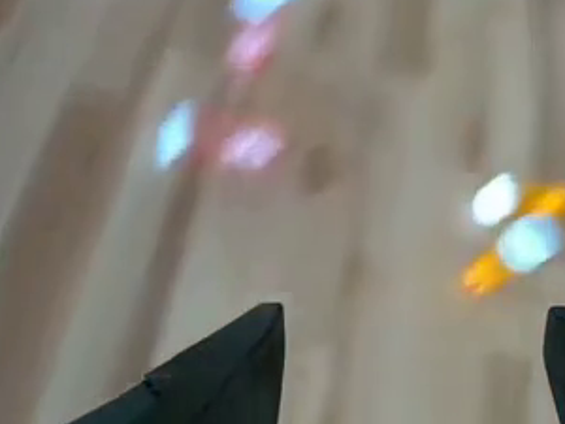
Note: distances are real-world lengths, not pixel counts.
The straight-line distance between the spot at column 93, row 313 and the spot at column 23, row 276 is 3.9 cm.
Of the spot at column 253, row 319 and the spot at column 93, row 313, the one farther from the camera is the spot at column 93, row 313.
As the crow flies, the spot at column 253, row 319 to the spot at column 392, row 421 is 25.5 cm.
The camera is separated from the spot at column 409, row 87 by 42.5 cm.
The estimated depth of the spot at column 23, row 276 from the camera is 32.4 cm.
